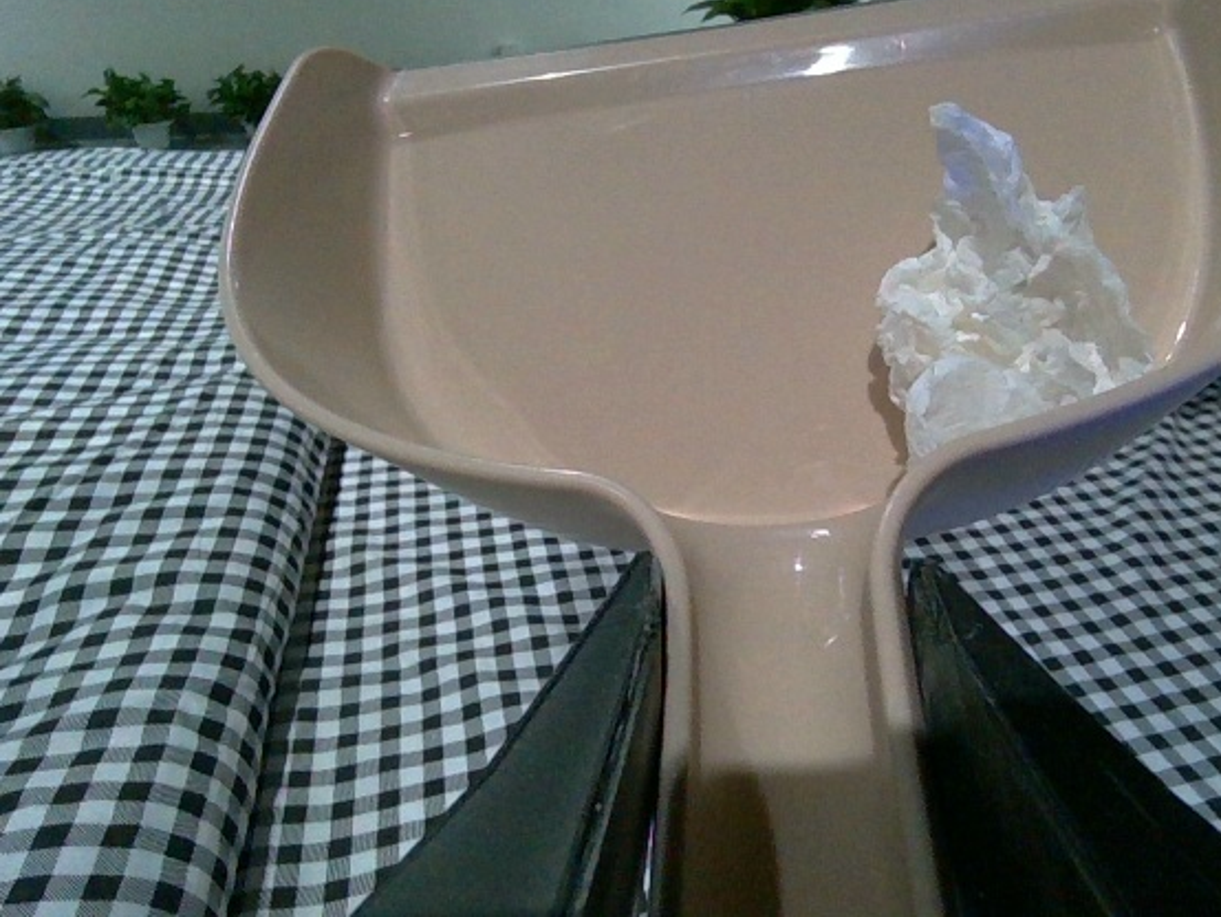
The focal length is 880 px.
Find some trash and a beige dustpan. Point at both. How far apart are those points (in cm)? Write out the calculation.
Trash: at (1003, 311), depth ≈ 15.4 cm
Beige dustpan: at (620, 256), depth ≈ 19.7 cm
Offset in the image plane ≈ 7.3 cm
Depth offset = 19.7 - 15.4 = 4.3 cm
Distance = sqrt(offset in the image plane^2 + depth offset^2) = sqrt(7.3^2 + 4.3^2) = 8.5 cm
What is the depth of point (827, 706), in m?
0.089
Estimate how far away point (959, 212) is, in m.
0.165
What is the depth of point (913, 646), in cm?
9.5
